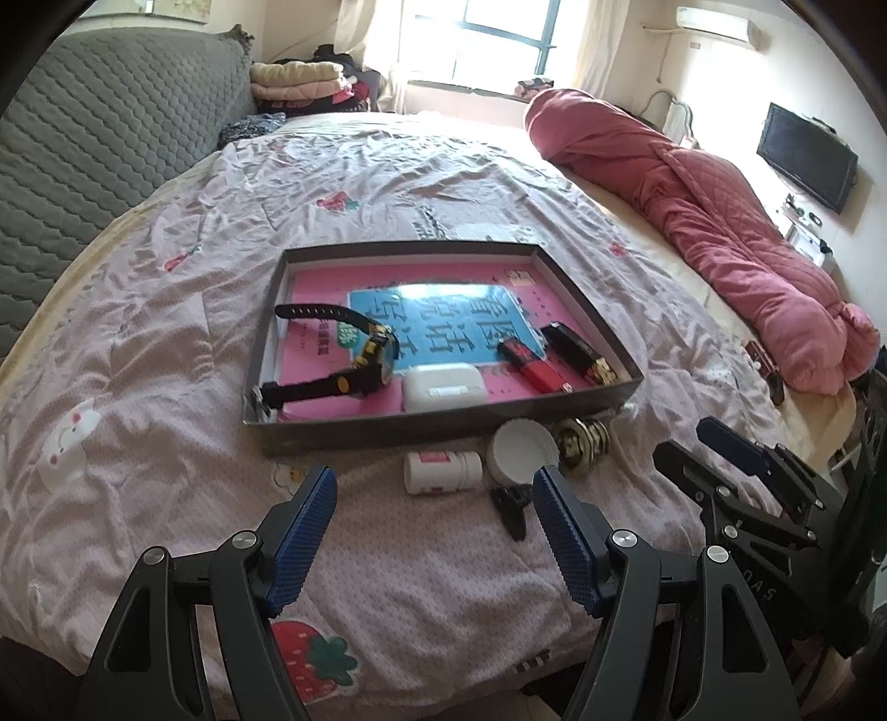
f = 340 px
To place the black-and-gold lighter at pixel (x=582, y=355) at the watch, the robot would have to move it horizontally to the left in the image.
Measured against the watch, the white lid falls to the right in the image.
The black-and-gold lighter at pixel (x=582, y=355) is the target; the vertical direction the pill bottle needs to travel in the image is up.
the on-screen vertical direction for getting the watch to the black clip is down
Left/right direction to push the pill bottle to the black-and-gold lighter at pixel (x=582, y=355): right.
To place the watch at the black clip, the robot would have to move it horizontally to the right in the image.
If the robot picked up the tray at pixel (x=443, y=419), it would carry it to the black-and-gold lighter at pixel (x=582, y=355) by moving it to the right in the frame.
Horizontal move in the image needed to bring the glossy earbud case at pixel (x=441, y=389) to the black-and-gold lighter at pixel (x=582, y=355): right.
